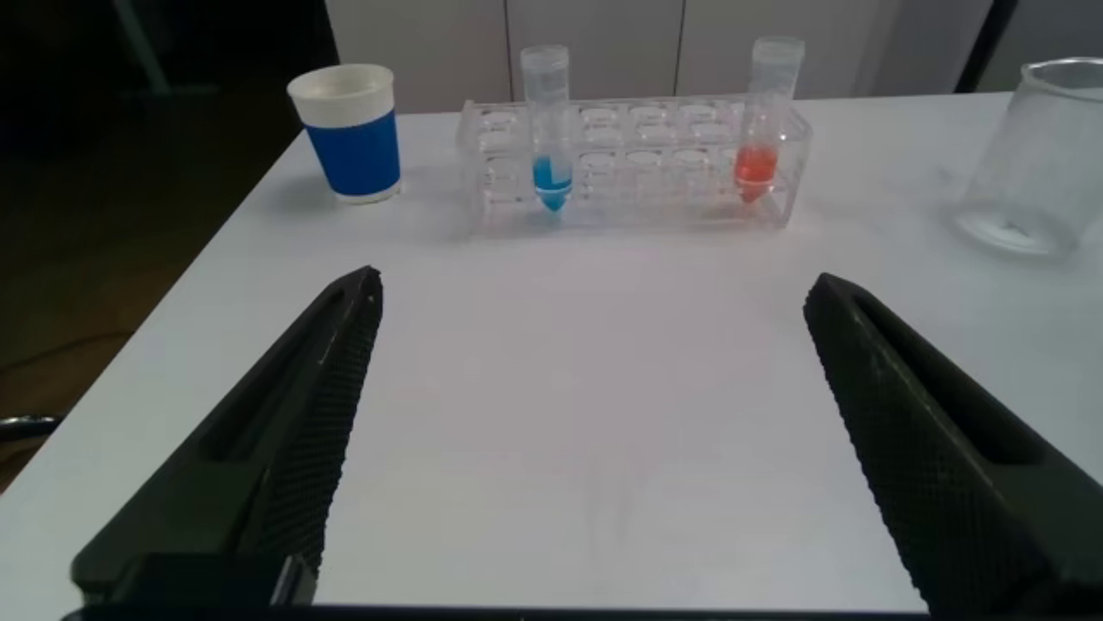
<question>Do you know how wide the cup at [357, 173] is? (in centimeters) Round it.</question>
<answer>That'd be about 6 cm.</answer>
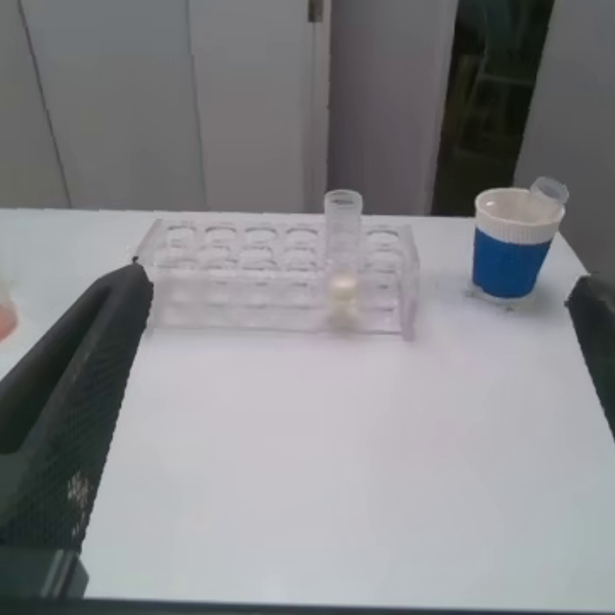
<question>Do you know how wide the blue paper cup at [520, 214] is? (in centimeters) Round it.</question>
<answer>That'd be about 6 cm.</answer>
